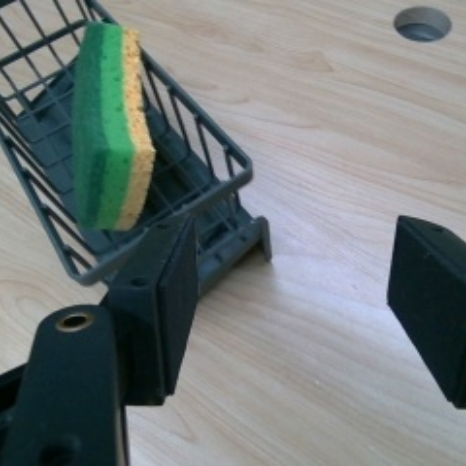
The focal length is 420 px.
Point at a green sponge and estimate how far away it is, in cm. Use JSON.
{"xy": [113, 150], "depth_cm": 18.6}
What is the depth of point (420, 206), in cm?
28.8
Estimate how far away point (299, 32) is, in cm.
38.2
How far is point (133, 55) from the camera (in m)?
0.220
